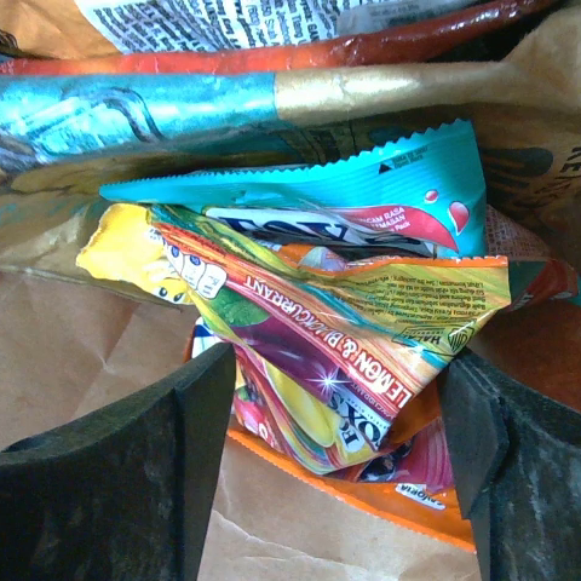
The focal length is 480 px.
Where the yellow packet @ 331,315 currently is, that's where the orange chip bag @ 270,24 should go; what's the move in the camera's left/right, up/down and forward/back directions? Answer in cm. A rough figure will do.
=> Right 1 centimetre; down 6 centimetres; forward 3 centimetres
Toward the yellow packet @ 331,315, does the teal packet @ 331,194 need to move up or down in the image?
=> Down
